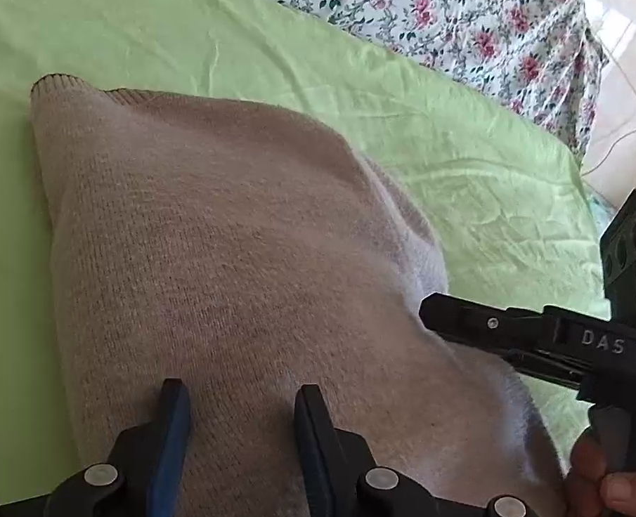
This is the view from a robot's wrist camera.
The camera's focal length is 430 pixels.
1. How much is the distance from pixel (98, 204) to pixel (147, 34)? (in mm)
267 millimetres
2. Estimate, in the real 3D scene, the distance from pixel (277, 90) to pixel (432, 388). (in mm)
315 millimetres
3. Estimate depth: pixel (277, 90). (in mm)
386 millimetres
